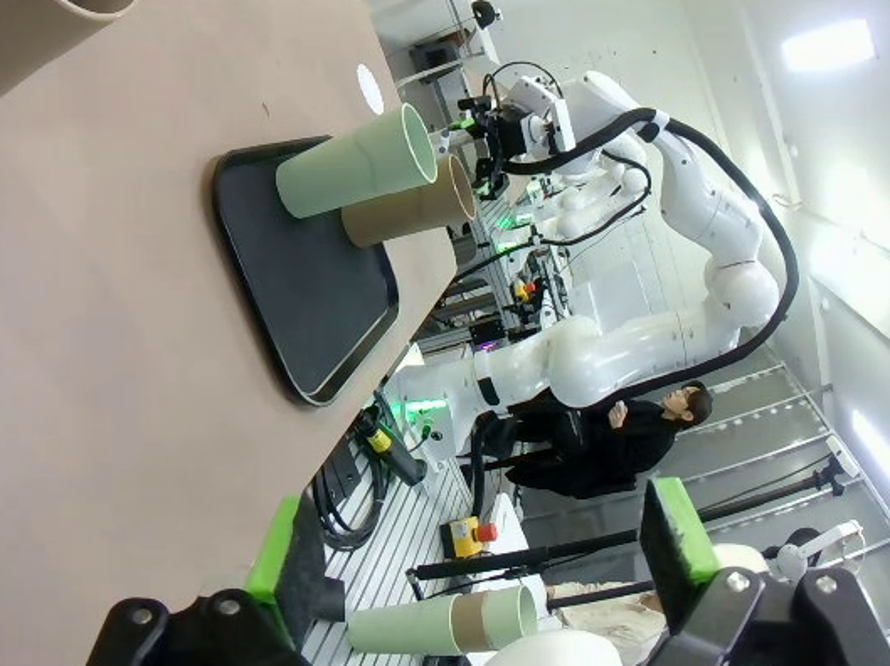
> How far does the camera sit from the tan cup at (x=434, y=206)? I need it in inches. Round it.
28 in
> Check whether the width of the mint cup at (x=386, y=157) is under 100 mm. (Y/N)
Y
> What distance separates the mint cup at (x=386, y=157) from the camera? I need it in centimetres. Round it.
58 cm
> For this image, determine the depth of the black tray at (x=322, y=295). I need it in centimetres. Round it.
66 cm
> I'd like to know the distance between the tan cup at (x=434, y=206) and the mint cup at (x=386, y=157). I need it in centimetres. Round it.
15 cm
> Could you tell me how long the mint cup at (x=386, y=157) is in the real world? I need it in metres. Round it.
0.17 m
